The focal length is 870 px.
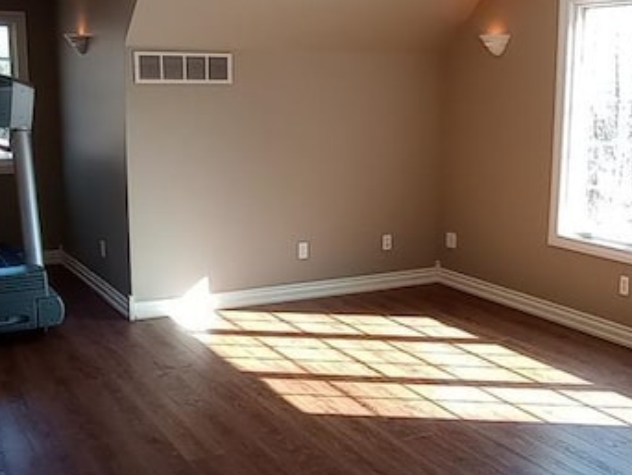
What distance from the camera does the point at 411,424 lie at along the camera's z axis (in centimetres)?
430

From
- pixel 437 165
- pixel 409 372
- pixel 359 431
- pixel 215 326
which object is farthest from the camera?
pixel 437 165

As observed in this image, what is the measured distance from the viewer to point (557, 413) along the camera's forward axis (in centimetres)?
442

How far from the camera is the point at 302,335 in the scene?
19.1 ft

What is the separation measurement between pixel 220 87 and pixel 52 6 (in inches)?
96.9

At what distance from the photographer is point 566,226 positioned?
6.01m

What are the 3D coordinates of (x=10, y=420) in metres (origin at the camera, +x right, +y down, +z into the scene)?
(-1.52, 0.91, 4.40)

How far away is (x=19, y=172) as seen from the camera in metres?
6.05

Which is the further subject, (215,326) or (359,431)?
(215,326)

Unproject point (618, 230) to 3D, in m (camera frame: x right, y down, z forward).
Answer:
(2.03, -0.05, 5.76)

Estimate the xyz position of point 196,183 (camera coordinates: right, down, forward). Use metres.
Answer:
(-0.84, -0.38, 6.28)

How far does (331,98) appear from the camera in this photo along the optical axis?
672cm

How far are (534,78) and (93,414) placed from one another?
375 cm

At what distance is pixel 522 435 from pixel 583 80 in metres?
2.76

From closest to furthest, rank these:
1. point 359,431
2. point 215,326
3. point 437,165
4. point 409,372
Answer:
point 359,431
point 409,372
point 215,326
point 437,165

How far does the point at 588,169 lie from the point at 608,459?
2.60 metres

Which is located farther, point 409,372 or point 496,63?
point 496,63

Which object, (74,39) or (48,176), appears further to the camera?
(48,176)

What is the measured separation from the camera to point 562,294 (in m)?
6.05

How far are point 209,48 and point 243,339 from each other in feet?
6.71

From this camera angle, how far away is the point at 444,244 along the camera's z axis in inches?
288

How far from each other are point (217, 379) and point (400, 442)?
1.32 meters

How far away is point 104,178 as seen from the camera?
662 cm
